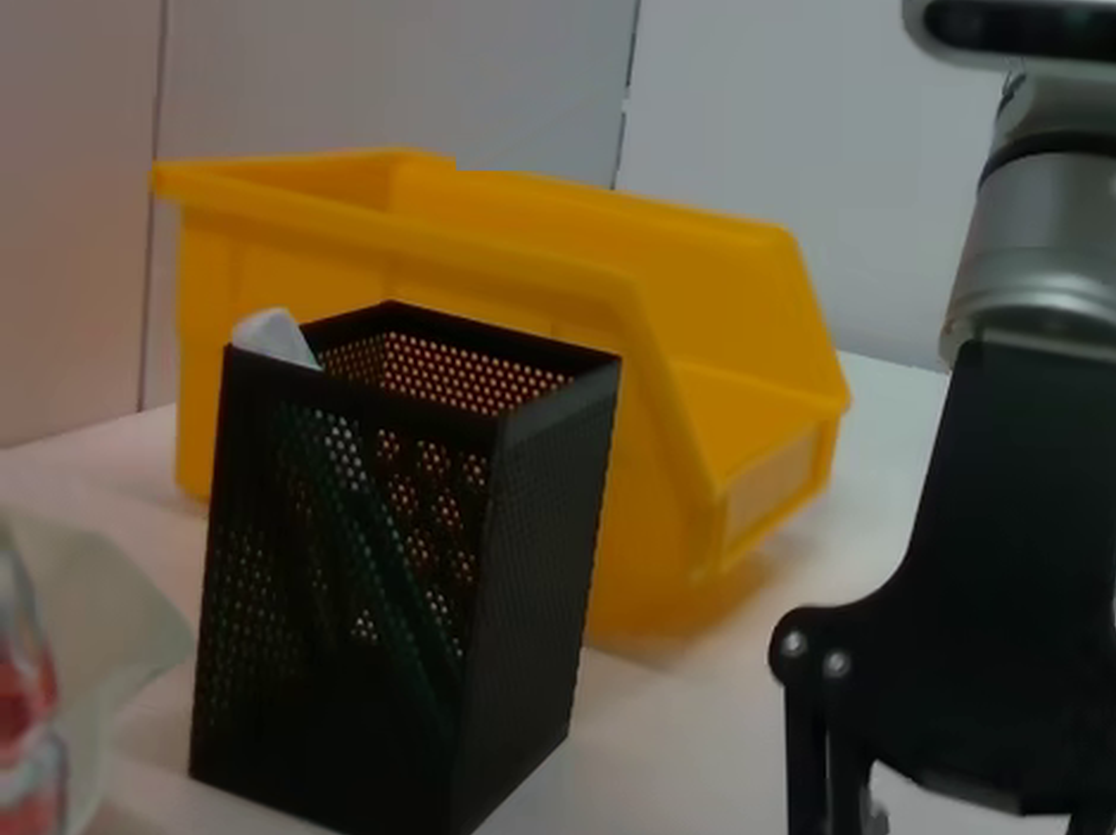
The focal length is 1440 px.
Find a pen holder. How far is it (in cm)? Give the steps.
Location: (392, 667)
Endpoints: (205, 554), (587, 602)
Span in pixels = √((587 − 205)² + (602 − 554)²) = 385 px
Physical span ≈ 9.6 cm
Depth = focal length × physical span ÷ span in pixels = 1440 × 9.6 ÷ 385 = 35.9 cm
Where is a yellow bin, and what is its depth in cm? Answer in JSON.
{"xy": [644, 359], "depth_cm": 42.9}
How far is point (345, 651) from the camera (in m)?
0.335
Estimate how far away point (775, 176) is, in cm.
92.2
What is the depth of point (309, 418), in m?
0.328
